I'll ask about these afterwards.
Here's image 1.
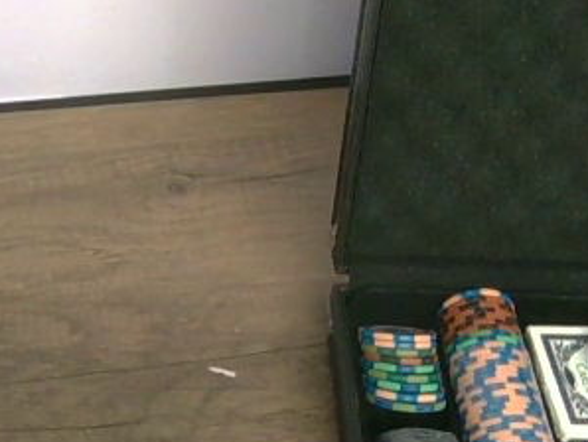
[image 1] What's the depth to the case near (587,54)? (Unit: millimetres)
392 millimetres

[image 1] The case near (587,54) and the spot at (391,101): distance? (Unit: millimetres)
93 millimetres

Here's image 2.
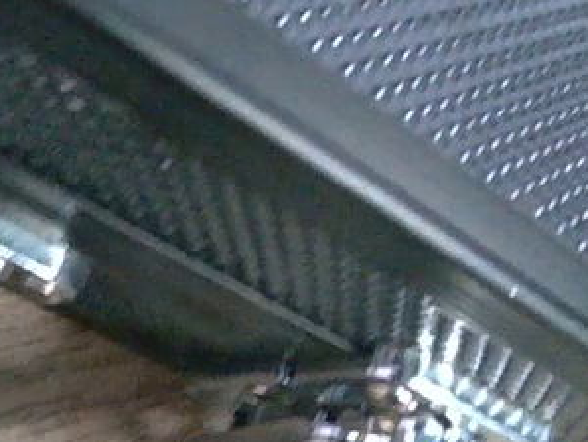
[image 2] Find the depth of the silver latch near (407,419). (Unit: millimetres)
77 millimetres

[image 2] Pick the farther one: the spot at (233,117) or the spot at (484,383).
the spot at (484,383)

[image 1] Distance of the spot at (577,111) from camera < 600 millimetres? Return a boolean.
true

